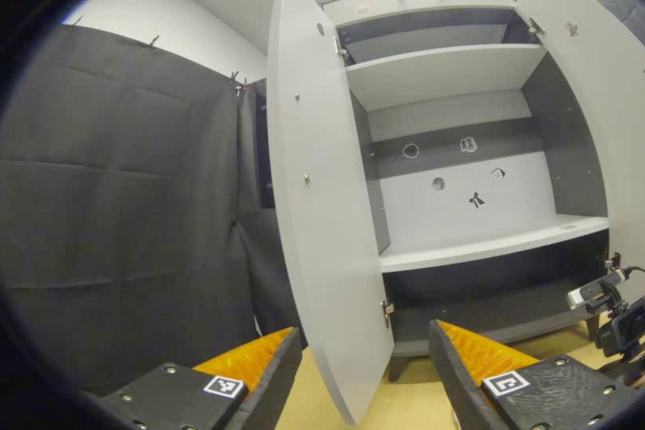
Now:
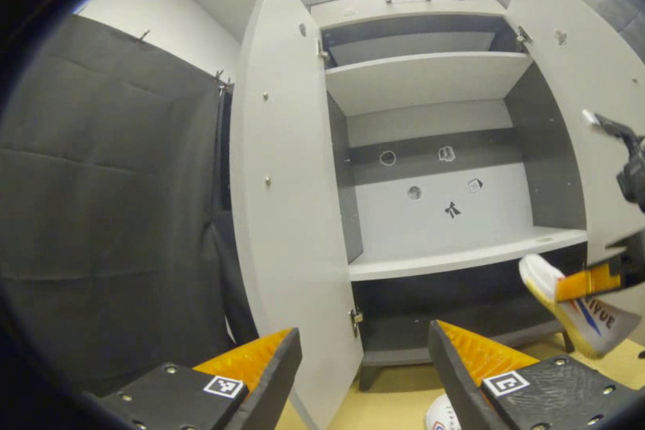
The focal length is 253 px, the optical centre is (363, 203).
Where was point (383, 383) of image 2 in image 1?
[410, 374]
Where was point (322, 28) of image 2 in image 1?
[338, 26]
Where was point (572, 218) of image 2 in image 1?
[594, 205]
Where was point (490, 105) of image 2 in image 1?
[507, 95]
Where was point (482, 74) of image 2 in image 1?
[498, 65]
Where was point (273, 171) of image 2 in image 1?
[311, 169]
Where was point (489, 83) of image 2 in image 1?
[505, 74]
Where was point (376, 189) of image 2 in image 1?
[401, 181]
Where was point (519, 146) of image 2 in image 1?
[539, 135]
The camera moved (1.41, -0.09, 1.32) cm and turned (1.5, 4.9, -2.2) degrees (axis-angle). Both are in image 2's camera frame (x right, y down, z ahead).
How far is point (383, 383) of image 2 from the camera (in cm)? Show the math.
Match in image 1: (410, 374)
Lens distortion: too large to triangulate
Depth by eye ~ 37.9 cm
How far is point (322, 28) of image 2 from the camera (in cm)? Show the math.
Match in image 1: (338, 26)
Lens distortion: too large to triangulate
Depth by eye ~ 52.4 cm
